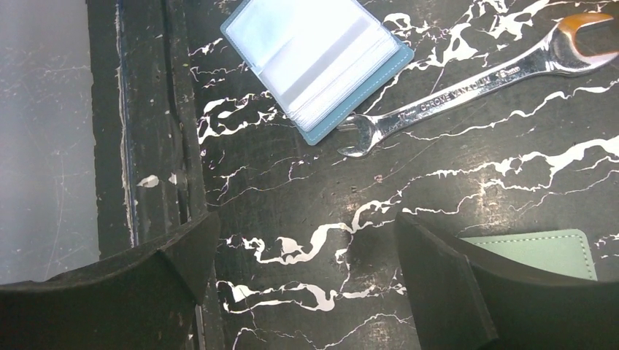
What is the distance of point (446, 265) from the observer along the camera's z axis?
0.305 feet

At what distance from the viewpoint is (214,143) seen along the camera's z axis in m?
0.304

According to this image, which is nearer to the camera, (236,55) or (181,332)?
(181,332)

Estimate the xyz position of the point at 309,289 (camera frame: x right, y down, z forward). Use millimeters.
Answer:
(-1, 87, 248)

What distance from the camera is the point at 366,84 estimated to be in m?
0.240

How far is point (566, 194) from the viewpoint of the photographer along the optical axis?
190mm

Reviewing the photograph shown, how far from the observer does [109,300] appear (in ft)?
0.223

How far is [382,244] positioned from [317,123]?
0.345ft

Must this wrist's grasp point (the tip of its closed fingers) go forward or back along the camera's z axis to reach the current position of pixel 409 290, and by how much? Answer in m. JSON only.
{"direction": "back", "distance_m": 0.022}

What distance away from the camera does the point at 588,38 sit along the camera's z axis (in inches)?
7.65

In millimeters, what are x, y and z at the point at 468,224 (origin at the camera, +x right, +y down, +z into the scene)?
(105, 31, 209)

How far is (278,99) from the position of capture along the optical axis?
254 mm

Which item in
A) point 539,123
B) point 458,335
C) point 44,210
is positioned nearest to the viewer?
point 458,335

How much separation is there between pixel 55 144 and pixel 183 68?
22.4 cm

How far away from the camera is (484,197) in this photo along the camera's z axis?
0.208 m

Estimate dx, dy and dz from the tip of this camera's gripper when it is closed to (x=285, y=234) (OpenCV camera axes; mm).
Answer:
(-18, 27, 112)

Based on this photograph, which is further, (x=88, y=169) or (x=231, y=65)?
(x=88, y=169)

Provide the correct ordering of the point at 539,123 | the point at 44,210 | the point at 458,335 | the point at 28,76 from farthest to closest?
the point at 28,76 → the point at 44,210 → the point at 539,123 → the point at 458,335

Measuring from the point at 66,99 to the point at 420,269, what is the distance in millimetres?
487

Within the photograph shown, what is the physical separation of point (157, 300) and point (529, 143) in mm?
223

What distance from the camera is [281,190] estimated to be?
0.268 m

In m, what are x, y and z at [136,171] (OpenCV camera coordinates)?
(-0.189, -0.007, 0.344)

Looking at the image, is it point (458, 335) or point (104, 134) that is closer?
point (458, 335)

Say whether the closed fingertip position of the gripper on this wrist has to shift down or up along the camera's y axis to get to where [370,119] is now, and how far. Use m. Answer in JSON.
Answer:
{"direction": "up", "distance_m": 0.064}

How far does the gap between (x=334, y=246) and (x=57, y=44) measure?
483mm

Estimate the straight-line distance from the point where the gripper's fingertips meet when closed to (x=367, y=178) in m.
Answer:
0.104

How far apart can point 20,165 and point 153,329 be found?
1.667ft
